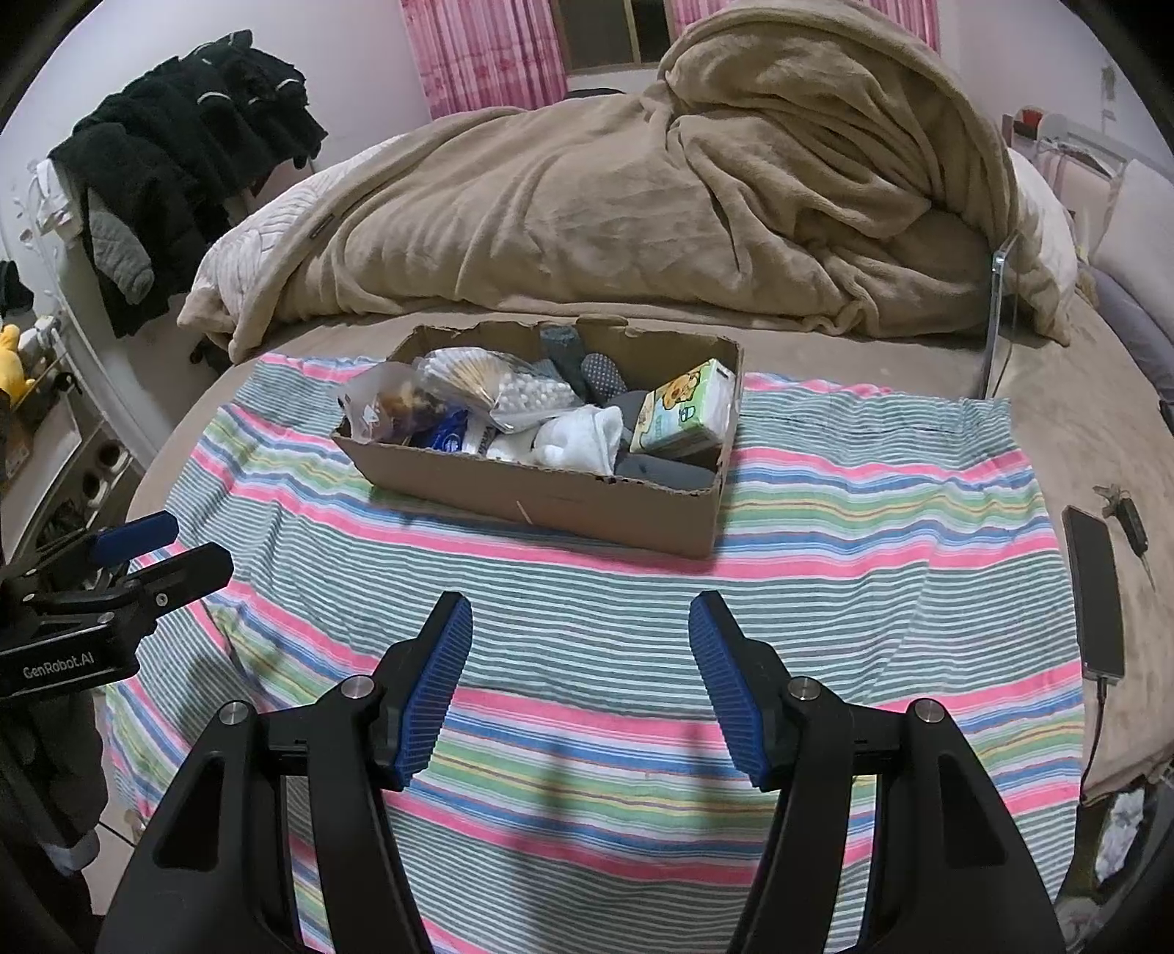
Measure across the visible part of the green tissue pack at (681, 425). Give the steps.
Physical size ~ 5.1 cm
Edge pixels: (676, 458), (691, 370)
Apparent size = sqrt((691 - 676)**2 + (458 - 370)**2) = 89 px
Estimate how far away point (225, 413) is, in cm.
38.3
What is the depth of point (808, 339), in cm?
42.0
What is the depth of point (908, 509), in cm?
23.6
